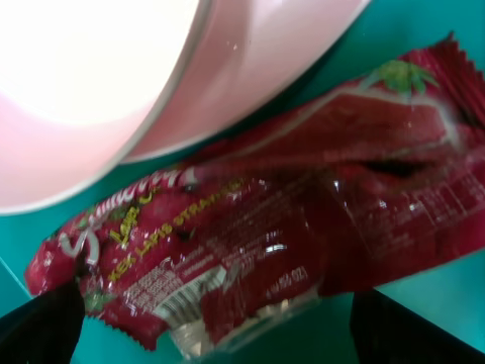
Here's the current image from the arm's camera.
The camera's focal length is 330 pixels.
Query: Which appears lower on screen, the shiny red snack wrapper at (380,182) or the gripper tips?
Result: the gripper tips
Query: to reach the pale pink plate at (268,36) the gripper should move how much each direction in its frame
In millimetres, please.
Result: 13 to the right, 69 up and 19 forward
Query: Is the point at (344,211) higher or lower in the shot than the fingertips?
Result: higher
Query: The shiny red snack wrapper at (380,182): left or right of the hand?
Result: right
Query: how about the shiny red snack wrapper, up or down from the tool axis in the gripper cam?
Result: up
